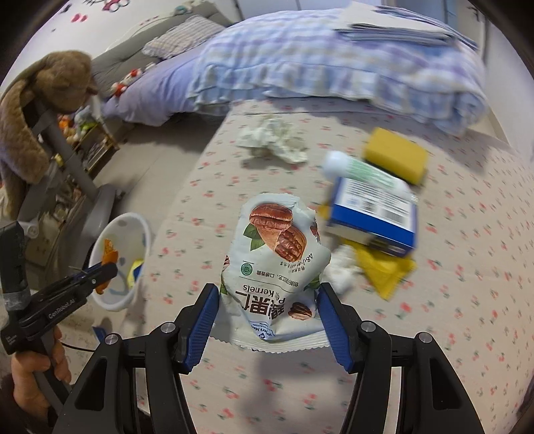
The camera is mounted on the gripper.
If one arm comes in from the left edge of the photo and another from the right, which arm is farther from the yellow sponge @ (388, 151), right or left?
left

If the white snack wrapper @ (277, 259) and the yellow sponge @ (388, 151) were towed in a line straight toward the camera, would the yellow sponge @ (388, 151) be in front?
no

To stack the yellow sponge @ (388, 151) on top of the white snack wrapper @ (277, 259), which way across the picture must the yellow sponge @ (388, 151) be moved, left or right?
left

